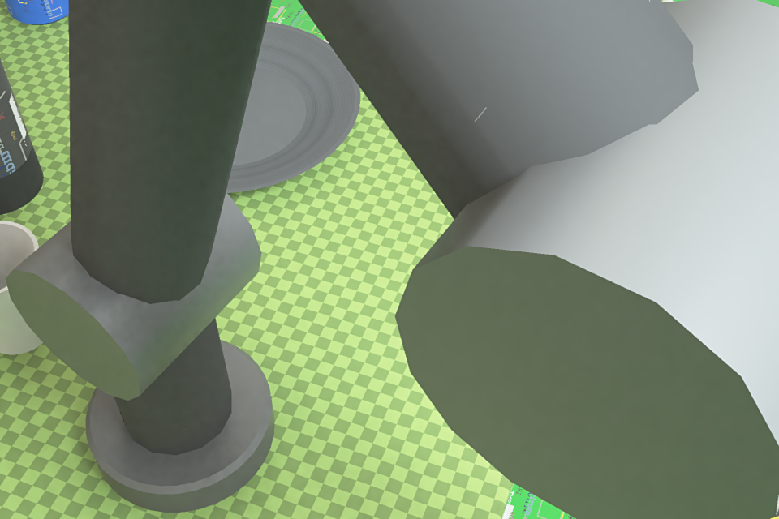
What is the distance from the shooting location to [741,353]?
0.193 metres

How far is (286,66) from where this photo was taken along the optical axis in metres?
0.969

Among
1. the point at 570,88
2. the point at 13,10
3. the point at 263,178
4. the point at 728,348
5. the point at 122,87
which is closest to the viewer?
the point at 728,348

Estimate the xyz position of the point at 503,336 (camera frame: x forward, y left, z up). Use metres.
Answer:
(0.227, -0.026, -0.018)

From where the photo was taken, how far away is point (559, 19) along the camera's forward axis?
224mm

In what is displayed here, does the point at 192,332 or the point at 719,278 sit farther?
the point at 192,332

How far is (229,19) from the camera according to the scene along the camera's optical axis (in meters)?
0.347

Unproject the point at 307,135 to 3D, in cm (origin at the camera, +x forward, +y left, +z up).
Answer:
(90.4, 7.5, 11.4)

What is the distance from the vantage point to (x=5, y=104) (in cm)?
78.9

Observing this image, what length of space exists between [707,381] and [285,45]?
0.835 m

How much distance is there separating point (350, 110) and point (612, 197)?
717 mm

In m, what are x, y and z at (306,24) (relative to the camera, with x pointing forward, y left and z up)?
(2.448, 0.208, 0.587)

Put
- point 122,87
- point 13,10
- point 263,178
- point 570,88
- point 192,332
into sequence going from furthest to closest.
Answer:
point 13,10 > point 263,178 > point 192,332 > point 122,87 > point 570,88

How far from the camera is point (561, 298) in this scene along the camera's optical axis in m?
0.206

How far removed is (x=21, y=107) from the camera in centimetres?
93.9

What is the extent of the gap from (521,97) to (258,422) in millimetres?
492

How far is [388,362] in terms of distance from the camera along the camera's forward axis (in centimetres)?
75.2

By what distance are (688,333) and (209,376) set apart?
47.0 cm

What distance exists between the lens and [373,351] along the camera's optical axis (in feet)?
2.489

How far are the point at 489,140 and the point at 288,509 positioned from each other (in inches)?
19.50

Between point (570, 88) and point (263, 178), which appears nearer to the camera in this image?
point (570, 88)

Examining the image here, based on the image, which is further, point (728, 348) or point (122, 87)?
point (122, 87)

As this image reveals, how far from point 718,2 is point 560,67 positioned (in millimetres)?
63
